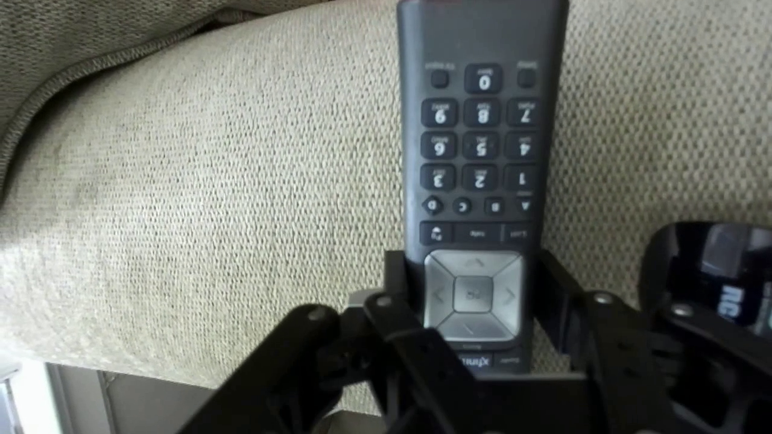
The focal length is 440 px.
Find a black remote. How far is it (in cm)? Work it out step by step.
Location: (480, 46)
Opposite edges: (404, 189), (545, 189)
Size in pixels = 545 - 404 = 141 px
Actual size ≈ 4.4 cm
Distance = focal length × actual size / size in pixels = 440 × 4.4 / 141 = 13.7 cm
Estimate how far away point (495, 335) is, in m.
0.15
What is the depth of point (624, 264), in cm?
16.4
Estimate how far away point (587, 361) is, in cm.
10.5
